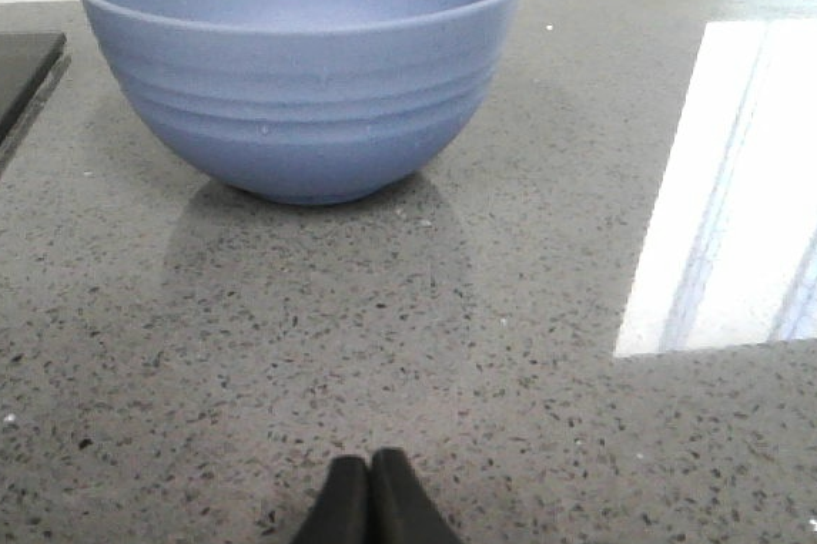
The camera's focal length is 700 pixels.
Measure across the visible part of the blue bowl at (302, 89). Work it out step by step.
Actual size ≈ 11.7 cm
Edge pixels: (126, 96), (484, 96)
Apparent size = 484 − 126 = 358 px
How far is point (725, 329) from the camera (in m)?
0.204
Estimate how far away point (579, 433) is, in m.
0.171
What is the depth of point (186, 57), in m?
0.195
